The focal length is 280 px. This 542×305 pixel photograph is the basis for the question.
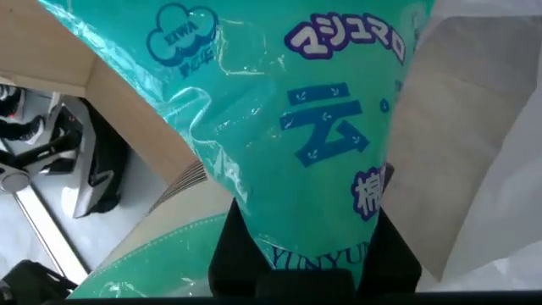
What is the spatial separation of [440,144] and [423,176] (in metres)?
0.026

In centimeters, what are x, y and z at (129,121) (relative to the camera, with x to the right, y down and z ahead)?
(-19.2, -4.2, 36.8)

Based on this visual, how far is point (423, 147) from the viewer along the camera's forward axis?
0.671 ft

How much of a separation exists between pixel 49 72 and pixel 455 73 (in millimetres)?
505

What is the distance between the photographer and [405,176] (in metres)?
0.211

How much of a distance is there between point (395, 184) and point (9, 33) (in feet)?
1.582

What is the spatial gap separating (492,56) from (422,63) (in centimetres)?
4.2

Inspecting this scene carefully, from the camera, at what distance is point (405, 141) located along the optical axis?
211 mm

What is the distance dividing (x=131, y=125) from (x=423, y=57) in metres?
0.344

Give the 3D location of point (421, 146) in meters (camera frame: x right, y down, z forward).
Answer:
(0.111, -0.004, 0.205)

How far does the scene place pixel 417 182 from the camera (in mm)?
206

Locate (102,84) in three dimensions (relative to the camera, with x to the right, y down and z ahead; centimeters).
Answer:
(-25.3, -10.1, 40.3)

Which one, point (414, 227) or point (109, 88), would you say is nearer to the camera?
point (414, 227)

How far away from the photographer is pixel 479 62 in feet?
0.612

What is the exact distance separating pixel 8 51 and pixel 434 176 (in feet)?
1.669

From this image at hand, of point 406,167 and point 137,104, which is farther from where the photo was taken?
point 137,104

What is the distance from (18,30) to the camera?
13.65 inches

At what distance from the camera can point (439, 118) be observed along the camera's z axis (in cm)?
20.0

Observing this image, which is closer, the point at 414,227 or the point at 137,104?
the point at 414,227

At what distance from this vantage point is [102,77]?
404 millimetres

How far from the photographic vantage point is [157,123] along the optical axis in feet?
1.131
